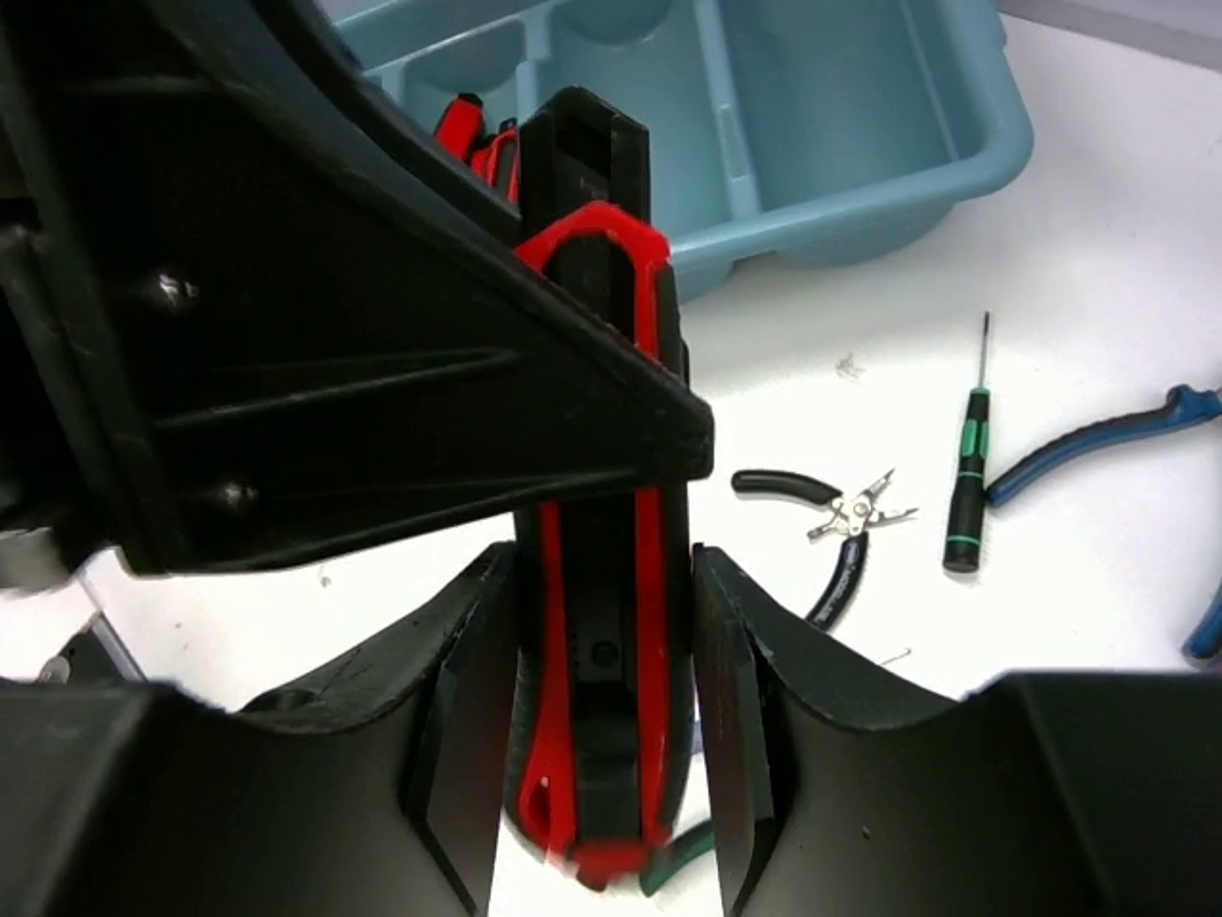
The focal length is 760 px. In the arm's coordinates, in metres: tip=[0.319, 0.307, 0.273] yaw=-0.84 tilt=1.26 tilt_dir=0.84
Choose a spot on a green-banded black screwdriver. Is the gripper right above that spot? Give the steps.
Green-banded black screwdriver: pixel (965, 526)
Going straight down, the gripper lands at: (604, 560)
Error right in the image ≈ 0.101 m
Error up in the image ≈ 0.069 m
Image right, in the arm's axes = (cos(yaw), sin(yaw)) = (cos(-0.84), sin(-0.84)) = (0.667, -0.745)
Image up, in the arm's axes = (-sin(yaw), cos(yaw)) = (0.745, 0.667)
Move = error right × image right + error up × image up = 0.101 × (0.667, -0.745) + 0.069 × (0.745, 0.667) = (0.119, -0.029) m
New position = tip + move = (0.319, 0.307) + (0.119, -0.029) = (0.438, 0.278) m
Length of the move = √(0.119² + (-0.029)²) = 0.122 m
Lined up (within 0.02 m)? 0.122 ≥ 0.02, so no
